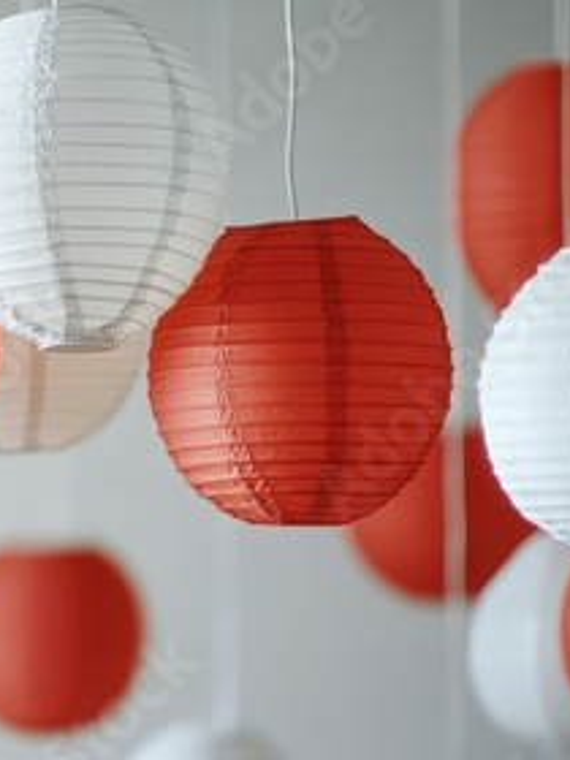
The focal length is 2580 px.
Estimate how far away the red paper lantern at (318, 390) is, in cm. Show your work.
Opposite edges: (308, 218), (306, 527)
Actual size ≈ 24.0 cm
Size in the image = sqrt((308 - 306)^2 + (527 - 218)^2) = 309 px
Distance from the camera = focal length * actual size / size in the image = 2580 * 24.0 / 309 = 200.4 cm
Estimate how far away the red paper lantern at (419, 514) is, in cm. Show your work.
Opposite edges: (356, 553), (481, 435)
Actual size ≈ 22.2 cm
Size in the image = sqrt((481 - 356)^2 + (553 - 435)^2) = 172 px
Distance from the camera = focal length * actual size / size in the image = 2580 * 22.2 / 172 = 333.0 cm
